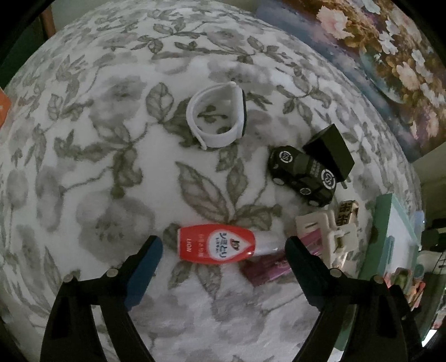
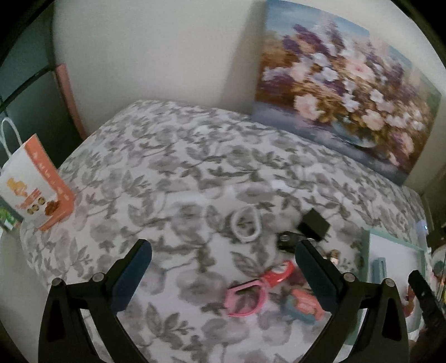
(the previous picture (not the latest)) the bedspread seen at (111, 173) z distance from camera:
11.5 cm
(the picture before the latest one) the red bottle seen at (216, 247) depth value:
10.5 cm
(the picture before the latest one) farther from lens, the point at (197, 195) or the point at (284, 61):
the point at (284, 61)
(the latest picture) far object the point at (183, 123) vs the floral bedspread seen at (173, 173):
the point at (183, 123)
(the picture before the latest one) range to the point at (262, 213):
13.5 cm
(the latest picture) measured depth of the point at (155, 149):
39.1 cm
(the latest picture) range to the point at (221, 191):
31.3 cm
